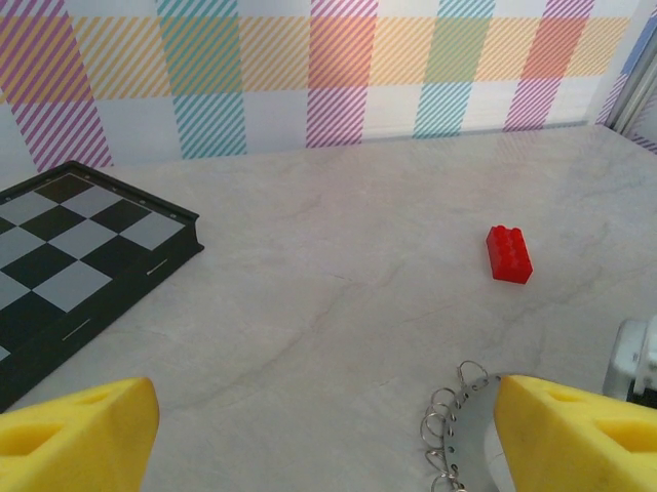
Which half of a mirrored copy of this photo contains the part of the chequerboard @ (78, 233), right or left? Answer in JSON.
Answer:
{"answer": "right"}
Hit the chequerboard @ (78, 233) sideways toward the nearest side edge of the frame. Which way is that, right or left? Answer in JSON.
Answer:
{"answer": "left"}
